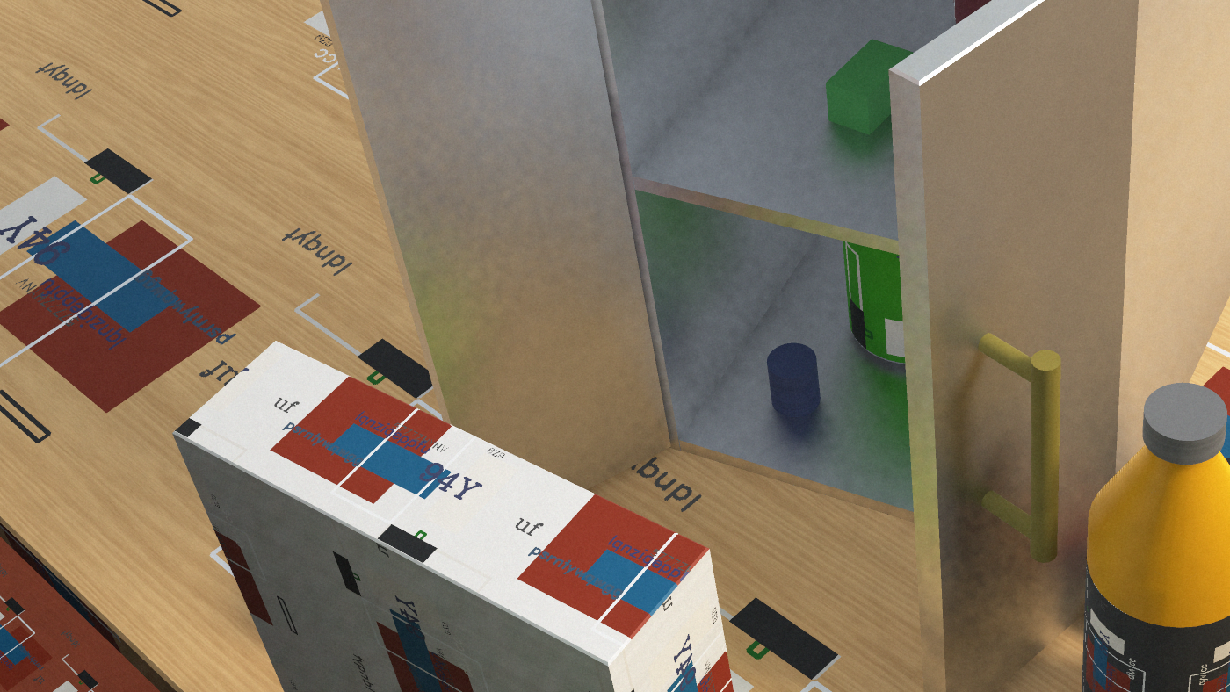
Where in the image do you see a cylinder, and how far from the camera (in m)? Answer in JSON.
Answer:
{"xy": [793, 379], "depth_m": 1.028}

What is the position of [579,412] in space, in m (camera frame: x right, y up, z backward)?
(-0.018, -0.034, -1.001)

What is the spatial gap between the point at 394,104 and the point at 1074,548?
0.364 meters

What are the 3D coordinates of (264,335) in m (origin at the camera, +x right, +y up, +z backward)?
(-0.207, 0.006, -1.167)

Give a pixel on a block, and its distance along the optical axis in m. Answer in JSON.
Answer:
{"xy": [864, 87], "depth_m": 0.910}

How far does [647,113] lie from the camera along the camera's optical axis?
3.019 feet

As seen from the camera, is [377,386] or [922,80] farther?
[377,386]

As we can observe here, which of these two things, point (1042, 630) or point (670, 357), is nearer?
point (1042, 630)

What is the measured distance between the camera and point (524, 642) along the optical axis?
0.643 m

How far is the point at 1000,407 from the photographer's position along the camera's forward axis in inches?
30.97

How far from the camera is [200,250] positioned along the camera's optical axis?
4.045 feet

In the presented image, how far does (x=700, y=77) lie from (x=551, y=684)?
0.397m

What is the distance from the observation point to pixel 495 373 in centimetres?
95.7

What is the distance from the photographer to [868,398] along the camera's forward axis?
1050 mm

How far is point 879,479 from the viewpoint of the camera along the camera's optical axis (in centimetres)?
100.8

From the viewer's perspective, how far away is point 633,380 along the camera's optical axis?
1.008 meters

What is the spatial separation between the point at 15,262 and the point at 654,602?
74.7 cm

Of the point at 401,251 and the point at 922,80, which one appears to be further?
the point at 401,251

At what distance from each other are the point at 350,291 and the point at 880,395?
334mm
